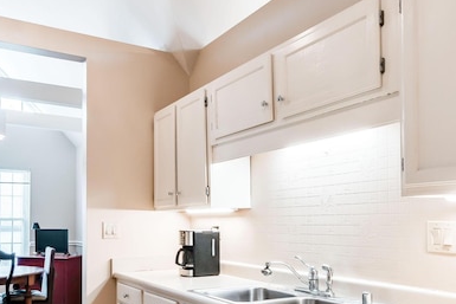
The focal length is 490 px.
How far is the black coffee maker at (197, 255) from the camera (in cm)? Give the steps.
Endpoints: (197, 230), (197, 276)
Physical size: about 29.4 cm
Apparent size = 276 - 230 = 46 px
Distance from the camera = focal length * physical size / apparent size = 490 * 29.4 / 46 = 313.2 cm
